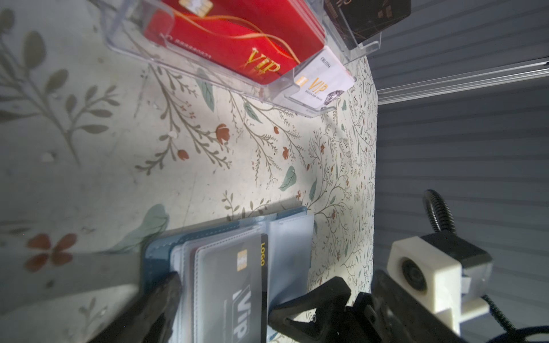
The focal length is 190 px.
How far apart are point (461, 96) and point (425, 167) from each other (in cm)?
23.1

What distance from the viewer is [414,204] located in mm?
628

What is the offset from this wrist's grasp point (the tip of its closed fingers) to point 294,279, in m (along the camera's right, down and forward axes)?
(0.020, 0.044, 0.088)

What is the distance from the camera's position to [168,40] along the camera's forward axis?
0.087 m

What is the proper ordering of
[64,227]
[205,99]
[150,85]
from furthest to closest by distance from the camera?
[205,99], [150,85], [64,227]

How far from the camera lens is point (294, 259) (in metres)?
0.181

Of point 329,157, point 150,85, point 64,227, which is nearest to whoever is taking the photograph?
point 64,227

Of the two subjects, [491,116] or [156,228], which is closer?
[156,228]

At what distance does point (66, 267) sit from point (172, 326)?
0.155 ft

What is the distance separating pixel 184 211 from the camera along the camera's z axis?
0.105 metres

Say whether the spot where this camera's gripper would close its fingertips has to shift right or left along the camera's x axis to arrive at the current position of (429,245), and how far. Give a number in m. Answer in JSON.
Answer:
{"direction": "right", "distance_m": 0.103}

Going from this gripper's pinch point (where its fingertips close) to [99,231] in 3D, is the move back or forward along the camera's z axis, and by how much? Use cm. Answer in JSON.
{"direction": "back", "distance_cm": 1.7}

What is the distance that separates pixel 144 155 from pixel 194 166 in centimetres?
2.6

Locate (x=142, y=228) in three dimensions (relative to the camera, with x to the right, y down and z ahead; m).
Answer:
(-0.061, 0.024, 0.089)

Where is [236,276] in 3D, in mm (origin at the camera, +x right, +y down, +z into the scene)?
(-24, 61, 120)

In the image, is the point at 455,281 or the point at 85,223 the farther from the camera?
the point at 455,281

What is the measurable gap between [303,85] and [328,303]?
0.182 metres

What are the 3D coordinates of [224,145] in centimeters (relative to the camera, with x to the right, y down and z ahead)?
(-3.3, -1.6, 12.7)

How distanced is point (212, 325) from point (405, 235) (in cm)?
70.8

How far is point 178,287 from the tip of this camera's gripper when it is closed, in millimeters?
45

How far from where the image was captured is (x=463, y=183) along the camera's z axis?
57.0cm

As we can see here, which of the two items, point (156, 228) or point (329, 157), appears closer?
point (156, 228)

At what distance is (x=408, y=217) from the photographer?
2.075ft

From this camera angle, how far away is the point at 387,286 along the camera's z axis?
81 millimetres

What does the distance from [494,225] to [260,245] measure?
2.375ft

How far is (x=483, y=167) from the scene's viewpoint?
552 millimetres

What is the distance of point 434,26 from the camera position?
0.461 m
